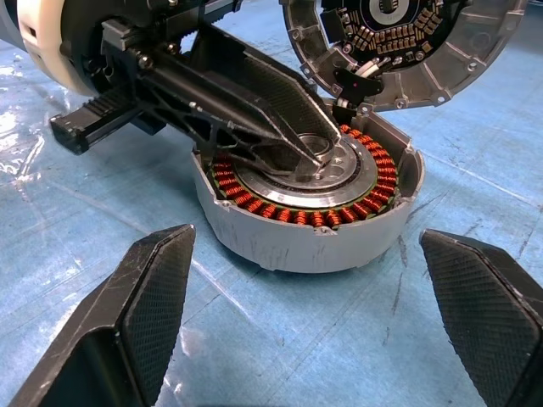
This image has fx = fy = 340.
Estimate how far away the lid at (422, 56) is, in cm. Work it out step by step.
Physical size ≈ 7.8 cm
Opposite edges: (298, 56), (496, 56)
Size in the image = 496 − 298 = 198 px
Depth = focal length × physical size ÷ size in the image = 340 × 7.8 ÷ 198 = 13.4 cm
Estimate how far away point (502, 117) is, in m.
0.232
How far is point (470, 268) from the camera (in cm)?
7.8
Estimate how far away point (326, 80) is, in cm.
15.7
